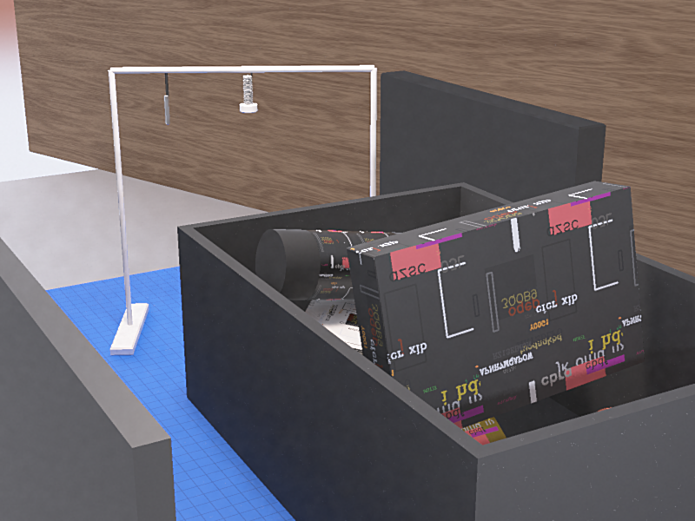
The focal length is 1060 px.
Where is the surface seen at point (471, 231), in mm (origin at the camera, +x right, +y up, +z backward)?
(112, 26, -964)

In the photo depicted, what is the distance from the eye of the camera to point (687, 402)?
825mm

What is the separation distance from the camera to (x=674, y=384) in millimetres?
1103

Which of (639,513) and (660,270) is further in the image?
(660,270)

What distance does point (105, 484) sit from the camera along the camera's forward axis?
57.6 centimetres

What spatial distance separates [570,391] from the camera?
125.9 cm

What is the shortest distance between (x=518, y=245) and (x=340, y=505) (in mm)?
288

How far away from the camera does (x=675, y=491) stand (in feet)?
2.790

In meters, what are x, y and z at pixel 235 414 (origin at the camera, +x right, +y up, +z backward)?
(-0.121, -0.168, -1.157)

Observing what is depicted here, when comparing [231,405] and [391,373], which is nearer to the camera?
[391,373]

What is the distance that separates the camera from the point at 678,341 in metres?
1.088

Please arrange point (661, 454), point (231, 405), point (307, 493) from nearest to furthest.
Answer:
point (661, 454), point (307, 493), point (231, 405)

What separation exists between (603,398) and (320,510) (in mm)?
389

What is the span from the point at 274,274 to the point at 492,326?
10.07 inches

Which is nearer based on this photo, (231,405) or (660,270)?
(660,270)

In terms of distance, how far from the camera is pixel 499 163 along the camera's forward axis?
7.769 ft

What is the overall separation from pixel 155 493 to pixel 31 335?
0.647ft

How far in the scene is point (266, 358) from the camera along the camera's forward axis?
1051 mm

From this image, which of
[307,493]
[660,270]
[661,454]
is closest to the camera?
[661,454]

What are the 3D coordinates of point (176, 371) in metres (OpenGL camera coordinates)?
(-0.220, -0.143, -1.375)

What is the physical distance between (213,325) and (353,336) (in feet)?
0.535

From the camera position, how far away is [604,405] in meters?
1.208

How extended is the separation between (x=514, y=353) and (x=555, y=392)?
0.067 m
